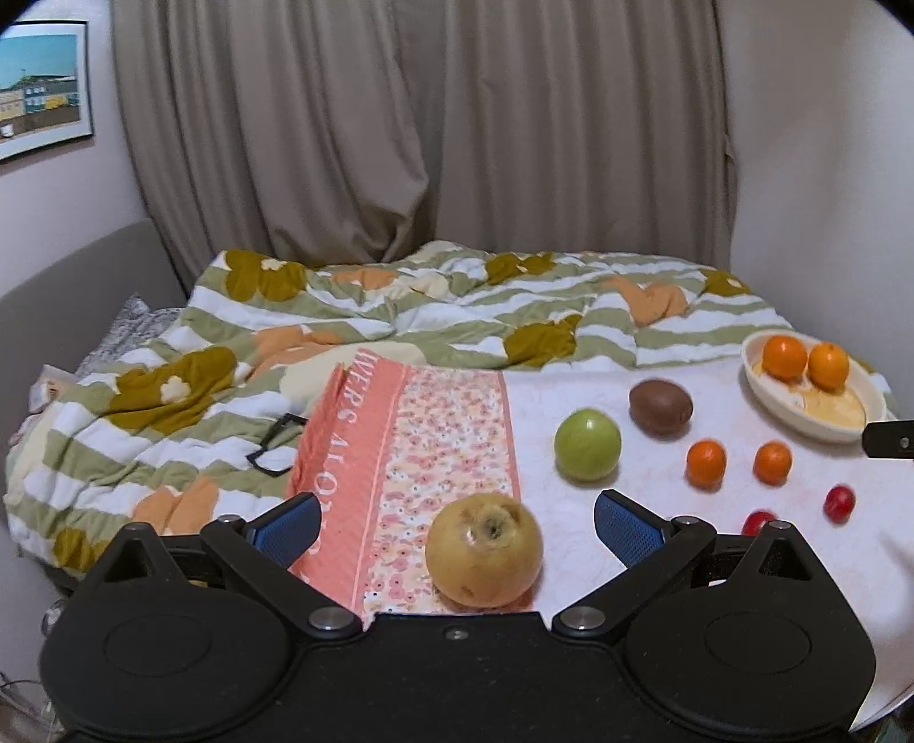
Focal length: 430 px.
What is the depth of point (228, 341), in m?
0.90
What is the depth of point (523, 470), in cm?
34.1
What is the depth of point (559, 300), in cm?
100.5
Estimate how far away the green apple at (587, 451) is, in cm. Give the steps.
True span: about 5.9 cm
Endpoints: (587, 407), (587, 484)
Apparent span = 484 - 407 = 77 px
Distance = focal length * true span / apparent span = 430 * 5.9 / 77 = 32.9 cm
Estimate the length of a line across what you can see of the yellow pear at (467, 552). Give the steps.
True span: about 7.0 cm
Endpoints: (423, 555), (543, 547)
Apparent span = sqrt((543 - 423)^2 + (555 - 547)^2) = 120 px
